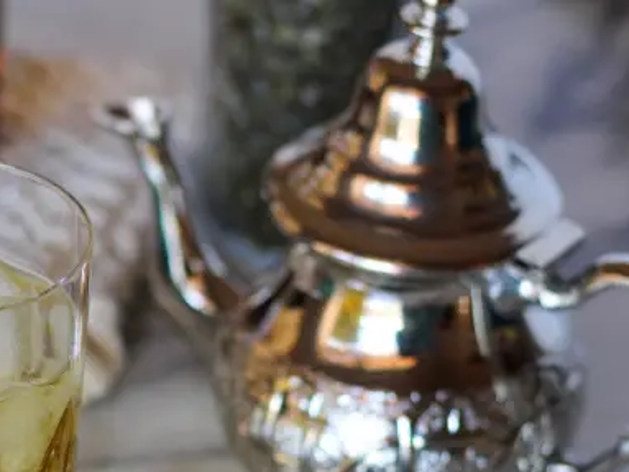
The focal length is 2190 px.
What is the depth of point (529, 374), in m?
0.562
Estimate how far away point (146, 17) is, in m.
0.913
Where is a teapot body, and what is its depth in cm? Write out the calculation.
Pixel: (394, 392)
Edges: (214, 372), (578, 415)
Span in pixels = √((578 − 214)² + (415 − 372)²) = 367 px
True span ≈ 9.4 cm
Depth = focal length × true span / span in pixels = 2190 × 9.4 / 367 = 56.1 cm
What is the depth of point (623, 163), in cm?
80.3
